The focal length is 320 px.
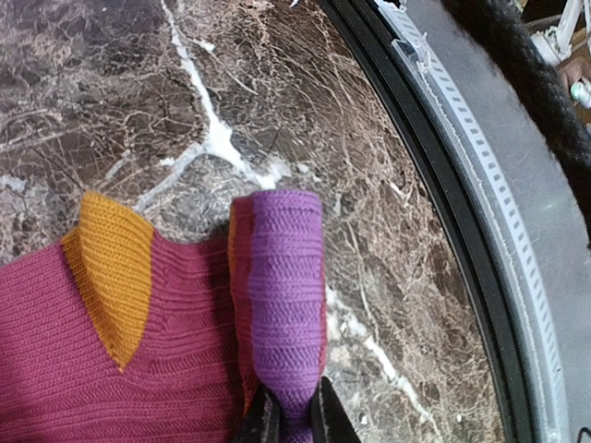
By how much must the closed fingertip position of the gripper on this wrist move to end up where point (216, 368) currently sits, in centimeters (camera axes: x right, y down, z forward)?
(-2.4, -0.9, -0.4)

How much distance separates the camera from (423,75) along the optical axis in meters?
0.218

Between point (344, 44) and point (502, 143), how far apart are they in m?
0.194

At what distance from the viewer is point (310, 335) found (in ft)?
0.262

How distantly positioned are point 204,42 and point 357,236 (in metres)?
0.120

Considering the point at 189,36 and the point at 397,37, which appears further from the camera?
the point at 397,37

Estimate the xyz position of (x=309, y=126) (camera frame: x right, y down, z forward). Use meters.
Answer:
(0.011, -0.046, 0.147)

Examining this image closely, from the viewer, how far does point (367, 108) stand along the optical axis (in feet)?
0.571

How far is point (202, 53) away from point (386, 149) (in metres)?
0.109

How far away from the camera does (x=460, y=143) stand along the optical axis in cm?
20.5

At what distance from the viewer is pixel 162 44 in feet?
0.411

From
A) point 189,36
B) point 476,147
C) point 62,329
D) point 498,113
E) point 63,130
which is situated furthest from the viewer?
point 498,113

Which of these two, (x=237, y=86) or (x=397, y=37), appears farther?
(x=397, y=37)

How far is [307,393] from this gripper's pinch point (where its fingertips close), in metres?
0.018

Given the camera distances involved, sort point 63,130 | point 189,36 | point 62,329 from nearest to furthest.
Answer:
point 62,329, point 63,130, point 189,36

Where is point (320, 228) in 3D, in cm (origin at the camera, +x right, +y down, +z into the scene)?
(0.9, 0.2, 8.8)

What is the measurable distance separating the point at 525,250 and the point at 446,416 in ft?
0.542

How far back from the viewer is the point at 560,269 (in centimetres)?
25.3

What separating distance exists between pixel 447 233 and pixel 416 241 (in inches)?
1.21

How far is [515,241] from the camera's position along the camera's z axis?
0.209 metres

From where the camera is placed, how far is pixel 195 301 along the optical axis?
9.4 centimetres

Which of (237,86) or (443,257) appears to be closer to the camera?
(237,86)

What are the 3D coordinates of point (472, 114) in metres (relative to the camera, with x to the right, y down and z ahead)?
(0.167, -0.098, 0.243)

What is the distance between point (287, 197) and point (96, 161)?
0.071m

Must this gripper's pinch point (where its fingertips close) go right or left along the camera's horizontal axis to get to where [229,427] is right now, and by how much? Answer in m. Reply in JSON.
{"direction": "left", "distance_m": 0.021}

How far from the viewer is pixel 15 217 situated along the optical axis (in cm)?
7.8

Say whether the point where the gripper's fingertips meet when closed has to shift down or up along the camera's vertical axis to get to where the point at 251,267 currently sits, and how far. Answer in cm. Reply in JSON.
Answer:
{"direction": "up", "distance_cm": 4.2}
